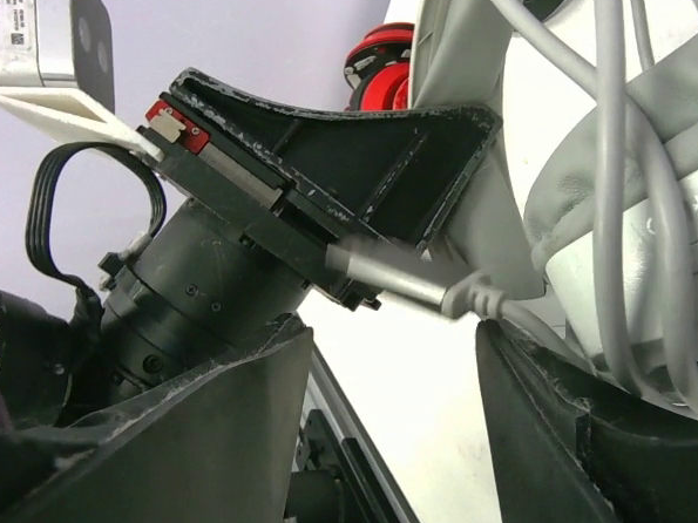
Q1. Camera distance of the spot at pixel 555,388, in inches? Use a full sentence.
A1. The spot at pixel 555,388 is at a depth of 3in.

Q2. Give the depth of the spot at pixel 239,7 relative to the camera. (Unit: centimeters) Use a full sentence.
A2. In this image, the depth of the spot at pixel 239,7 is roughly 53cm.

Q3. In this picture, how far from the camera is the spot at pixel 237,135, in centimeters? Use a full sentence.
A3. The distance from the camera to the spot at pixel 237,135 is 17cm.

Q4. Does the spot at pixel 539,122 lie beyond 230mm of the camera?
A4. yep

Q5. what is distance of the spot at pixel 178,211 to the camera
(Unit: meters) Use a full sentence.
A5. The spot at pixel 178,211 has a depth from the camera of 0.19m.

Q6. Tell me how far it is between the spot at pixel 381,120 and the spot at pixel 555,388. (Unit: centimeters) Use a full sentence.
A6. The spot at pixel 381,120 and the spot at pixel 555,388 are 13cm apart.

